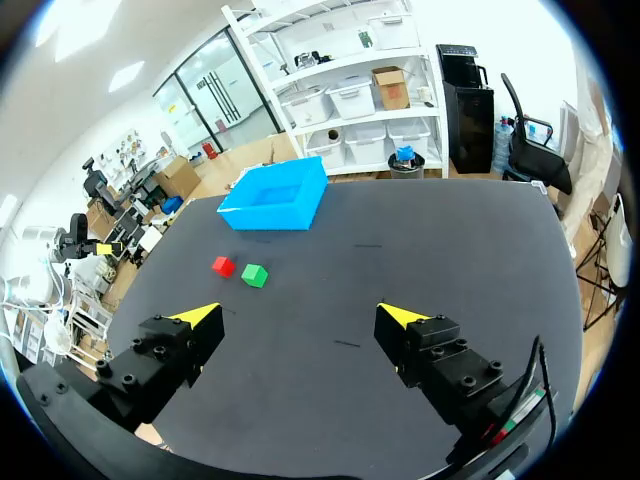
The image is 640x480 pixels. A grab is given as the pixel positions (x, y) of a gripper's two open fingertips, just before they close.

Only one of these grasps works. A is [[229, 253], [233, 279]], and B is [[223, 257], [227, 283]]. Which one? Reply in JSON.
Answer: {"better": "B", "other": "slips"}

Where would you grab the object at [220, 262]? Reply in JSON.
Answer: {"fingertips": [[217, 279], [234, 258]]}

